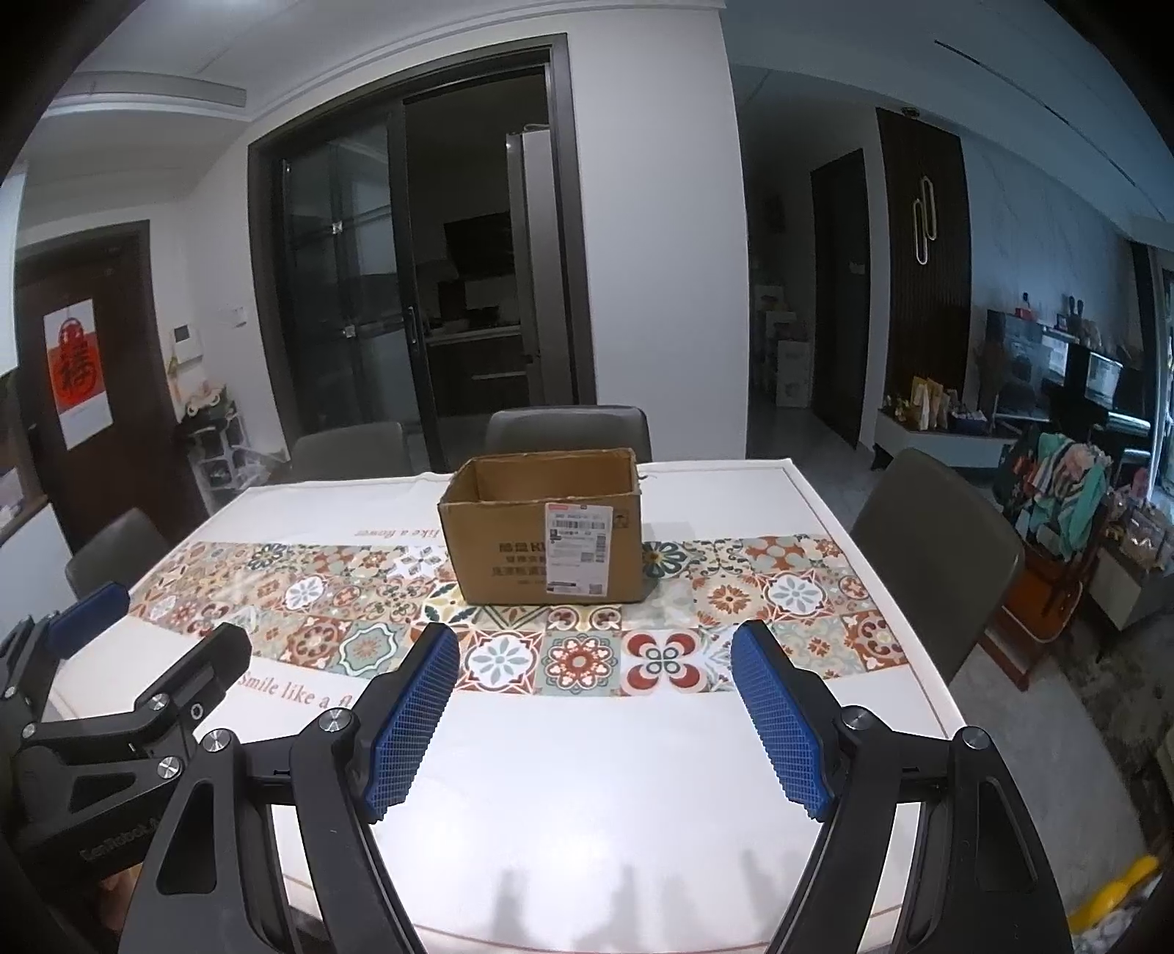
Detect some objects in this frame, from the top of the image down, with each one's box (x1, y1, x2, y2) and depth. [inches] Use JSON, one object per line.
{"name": "black glass sliding door", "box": [282, 110, 444, 470], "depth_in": 70.8}
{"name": "refrigerator", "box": [506, 126, 575, 405], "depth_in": 62.1}
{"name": "dark wooden door", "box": [811, 150, 870, 446], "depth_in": 90.6}
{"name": "dark gray chair", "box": [486, 405, 652, 463], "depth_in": 38.7}
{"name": "dark gray chair", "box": [282, 421, 414, 482], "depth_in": 40.3}
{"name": "brown cardboard box", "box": [439, 449, 643, 605], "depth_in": 19.7}
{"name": "dark gray chair", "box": [851, 449, 1024, 682], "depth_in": 18.7}
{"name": "patterned table runner", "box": [131, 535, 907, 696], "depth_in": 22.5}

